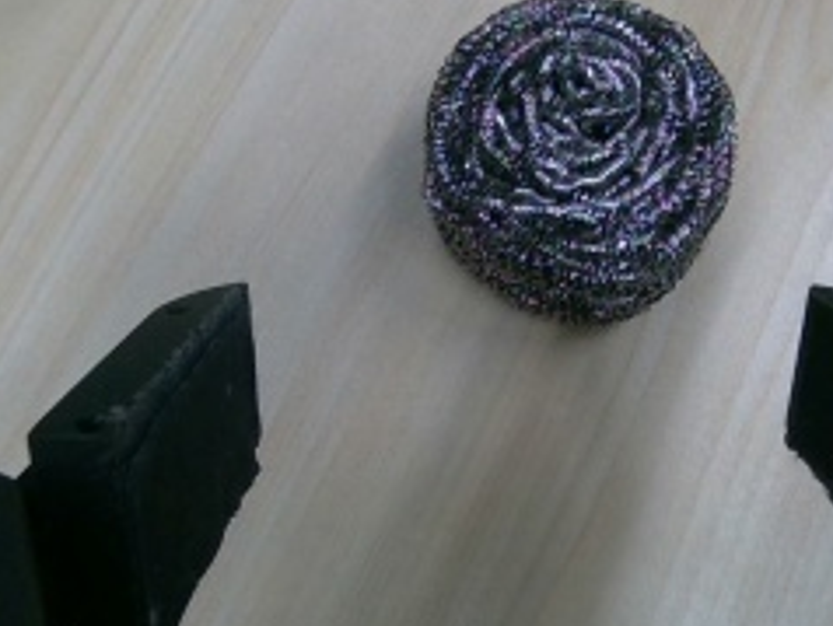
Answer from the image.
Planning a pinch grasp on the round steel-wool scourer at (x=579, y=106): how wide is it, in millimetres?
54 mm
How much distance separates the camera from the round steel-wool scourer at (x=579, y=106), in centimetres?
13.0 cm
